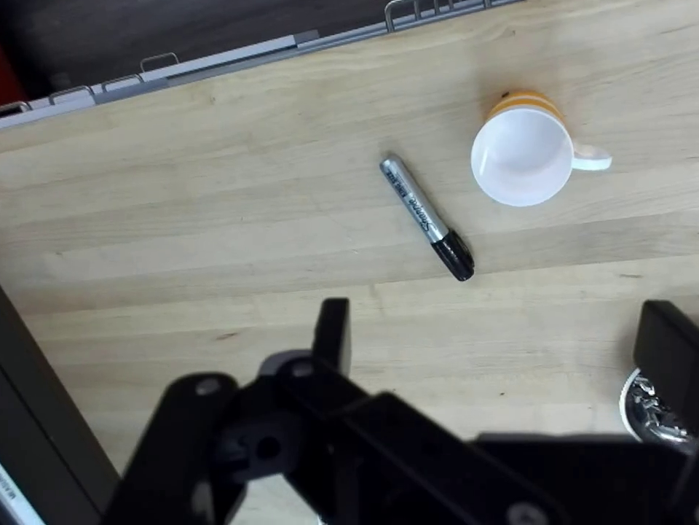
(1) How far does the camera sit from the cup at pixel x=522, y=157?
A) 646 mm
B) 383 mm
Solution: B
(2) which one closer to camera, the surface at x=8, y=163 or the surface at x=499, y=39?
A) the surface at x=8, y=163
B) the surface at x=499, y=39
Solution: B
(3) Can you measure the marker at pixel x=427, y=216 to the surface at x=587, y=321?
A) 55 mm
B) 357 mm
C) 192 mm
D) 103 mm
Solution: C
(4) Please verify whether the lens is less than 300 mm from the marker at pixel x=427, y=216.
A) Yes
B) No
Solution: B
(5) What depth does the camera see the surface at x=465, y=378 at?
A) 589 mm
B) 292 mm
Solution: A
